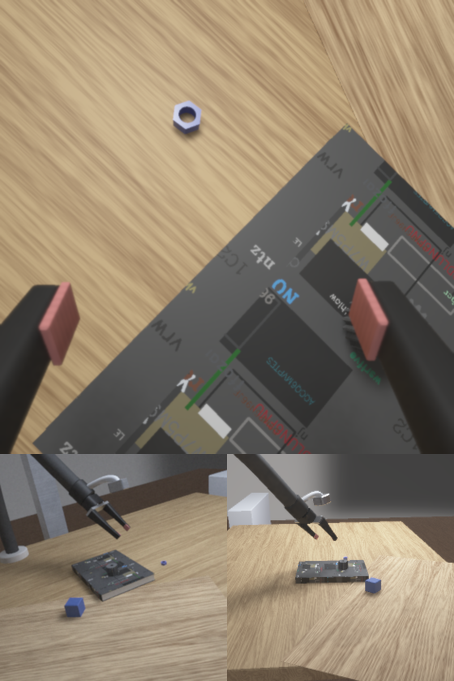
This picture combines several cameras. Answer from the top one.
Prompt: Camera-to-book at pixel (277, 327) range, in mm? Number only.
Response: 163

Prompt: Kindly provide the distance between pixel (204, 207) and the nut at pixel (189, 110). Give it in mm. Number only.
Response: 49

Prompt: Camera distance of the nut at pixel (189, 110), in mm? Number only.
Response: 188

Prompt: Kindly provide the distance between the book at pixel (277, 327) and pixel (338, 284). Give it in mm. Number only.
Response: 34

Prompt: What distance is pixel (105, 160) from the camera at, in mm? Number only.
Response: 181

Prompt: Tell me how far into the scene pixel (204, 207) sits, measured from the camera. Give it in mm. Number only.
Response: 184

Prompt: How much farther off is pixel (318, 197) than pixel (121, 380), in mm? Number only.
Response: 25

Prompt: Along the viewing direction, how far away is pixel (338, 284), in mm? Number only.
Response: 170

